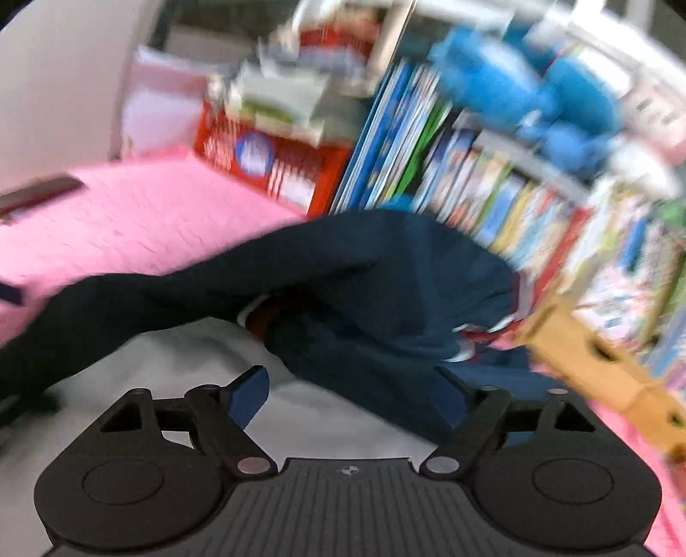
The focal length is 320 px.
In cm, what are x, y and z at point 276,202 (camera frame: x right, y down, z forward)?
(-13.0, -17.0, 54.5)

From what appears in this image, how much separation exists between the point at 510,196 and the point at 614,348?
0.938 ft

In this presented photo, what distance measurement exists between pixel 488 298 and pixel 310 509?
334 mm

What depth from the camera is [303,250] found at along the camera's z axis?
213 mm

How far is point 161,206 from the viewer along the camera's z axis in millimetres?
407

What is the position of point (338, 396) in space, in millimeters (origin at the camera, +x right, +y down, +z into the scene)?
(-9, 75, 238)

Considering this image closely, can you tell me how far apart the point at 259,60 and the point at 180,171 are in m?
0.304

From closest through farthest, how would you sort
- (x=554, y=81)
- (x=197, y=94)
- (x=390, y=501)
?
(x=390, y=501) → (x=554, y=81) → (x=197, y=94)

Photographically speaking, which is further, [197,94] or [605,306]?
[197,94]

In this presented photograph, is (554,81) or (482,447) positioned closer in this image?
(482,447)

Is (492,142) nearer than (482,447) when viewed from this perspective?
No

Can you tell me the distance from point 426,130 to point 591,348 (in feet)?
1.329

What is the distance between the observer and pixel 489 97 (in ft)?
1.191

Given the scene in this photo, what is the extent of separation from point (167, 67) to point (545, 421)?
0.664 m

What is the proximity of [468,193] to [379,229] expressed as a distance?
0.913 feet

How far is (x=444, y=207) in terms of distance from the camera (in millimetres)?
463

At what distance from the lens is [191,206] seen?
17.23 inches

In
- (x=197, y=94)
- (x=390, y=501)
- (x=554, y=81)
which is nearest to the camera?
(x=390, y=501)

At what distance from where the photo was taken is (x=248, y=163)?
55.2cm

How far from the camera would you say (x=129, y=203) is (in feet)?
1.263

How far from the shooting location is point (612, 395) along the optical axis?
0.372m

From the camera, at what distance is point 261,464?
0.185 ft

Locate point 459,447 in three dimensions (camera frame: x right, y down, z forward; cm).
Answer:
(2.4, 3.2, 6.2)
